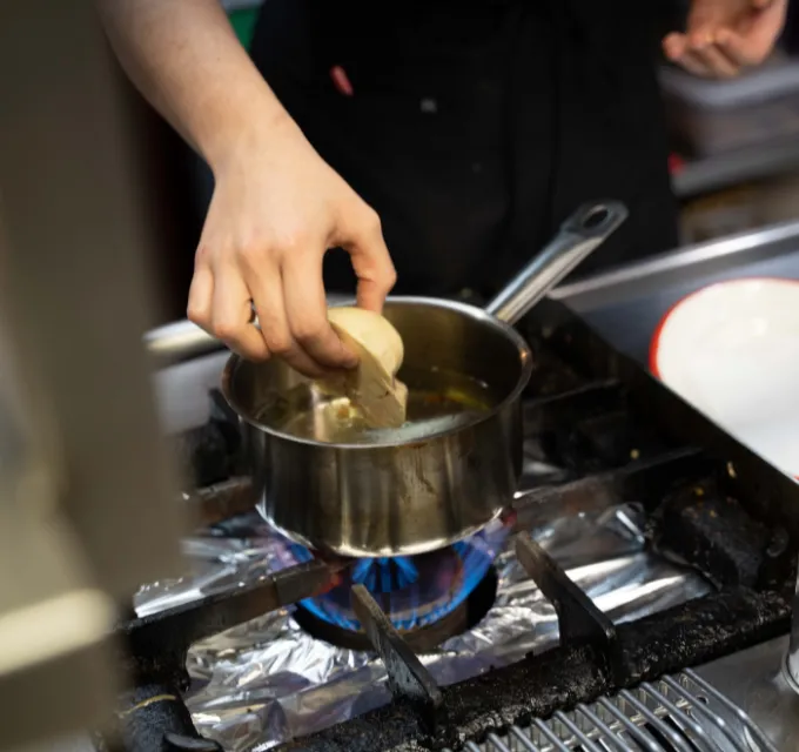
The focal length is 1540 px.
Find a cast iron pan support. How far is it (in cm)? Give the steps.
Pixel: (570, 604)
Opposite edges: (517, 536), (622, 672)
Size in the image = sqrt((622 - 517)^2 + (672 - 536)^2) = 172 px
Real size: about 8.9 cm
Depth = focal length * real size / size in the image = 1540 * 8.9 / 172 = 79.7 cm
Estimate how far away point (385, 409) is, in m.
0.863
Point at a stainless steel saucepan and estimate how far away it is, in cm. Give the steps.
Pixel: (437, 435)
Opposite edges: (275, 526), (624, 216)
Size in the image = sqrt((624 - 275)^2 + (526 - 216)^2) = 467 px
Real size: about 24.8 cm
Depth = focal length * real size / size in the image = 1540 * 24.8 / 467 = 81.8 cm
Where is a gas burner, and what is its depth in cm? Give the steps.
Pixel: (407, 582)
Opposite edges: (301, 603), (489, 570)
Size in the image = sqrt((489 - 301)^2 + (603 - 570)^2) = 191 px
Real size: about 10.7 cm
Depth = focal length * real size / size in the image = 1540 * 10.7 / 191 = 86.3 cm
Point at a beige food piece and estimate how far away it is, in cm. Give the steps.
Pixel: (371, 366)
Opposite edges: (355, 308), (388, 427)
Size in the image = sqrt((388 - 355)^2 + (427 - 308)^2) = 123 px
Real size: about 6.8 cm
Depth = focal length * real size / size in the image = 1540 * 6.8 / 123 = 85.1 cm
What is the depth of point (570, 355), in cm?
105.0
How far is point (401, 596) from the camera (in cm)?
86.1
